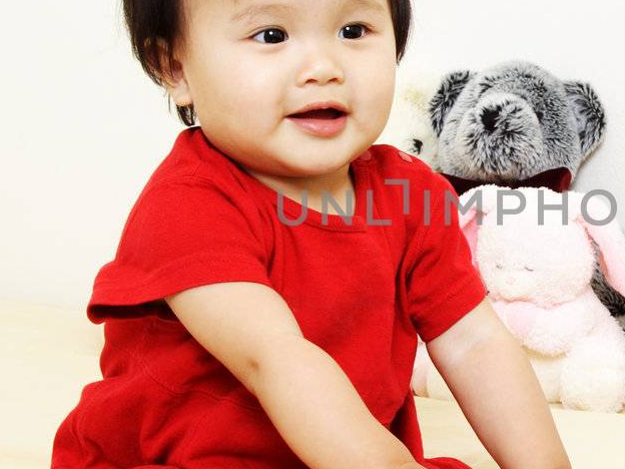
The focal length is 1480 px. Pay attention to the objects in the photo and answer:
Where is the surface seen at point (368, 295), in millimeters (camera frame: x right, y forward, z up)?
(38, 1014, -41)

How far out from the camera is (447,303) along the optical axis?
42.0 inches

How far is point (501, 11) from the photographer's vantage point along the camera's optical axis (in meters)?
1.78

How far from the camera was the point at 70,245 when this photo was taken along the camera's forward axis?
7.46 ft

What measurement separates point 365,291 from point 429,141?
713 mm

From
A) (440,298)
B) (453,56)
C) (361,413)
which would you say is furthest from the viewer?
(453,56)

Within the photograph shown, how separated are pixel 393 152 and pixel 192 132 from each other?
0.15m

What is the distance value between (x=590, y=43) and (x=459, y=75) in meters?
0.16

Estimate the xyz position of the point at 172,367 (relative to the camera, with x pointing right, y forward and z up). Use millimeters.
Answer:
(-90, 990, -86)

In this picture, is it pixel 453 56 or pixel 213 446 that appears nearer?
pixel 213 446

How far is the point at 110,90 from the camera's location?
2.18 m

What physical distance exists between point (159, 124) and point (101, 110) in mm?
123

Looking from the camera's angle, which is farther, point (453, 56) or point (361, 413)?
point (453, 56)

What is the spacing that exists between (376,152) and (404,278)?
0.10m

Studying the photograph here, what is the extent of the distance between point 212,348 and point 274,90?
0.17 meters

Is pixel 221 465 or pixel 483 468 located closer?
pixel 221 465

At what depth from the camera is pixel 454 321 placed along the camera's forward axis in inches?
42.2

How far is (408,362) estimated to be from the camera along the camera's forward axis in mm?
1067

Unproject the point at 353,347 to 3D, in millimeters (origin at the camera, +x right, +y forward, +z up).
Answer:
(28, 1009, -76)

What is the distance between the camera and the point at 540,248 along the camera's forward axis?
150 centimetres

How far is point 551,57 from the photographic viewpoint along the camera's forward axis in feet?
5.73

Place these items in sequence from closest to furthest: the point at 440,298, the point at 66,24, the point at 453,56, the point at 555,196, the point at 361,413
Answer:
the point at 361,413
the point at 440,298
the point at 555,196
the point at 453,56
the point at 66,24

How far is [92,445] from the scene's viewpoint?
1.03 metres
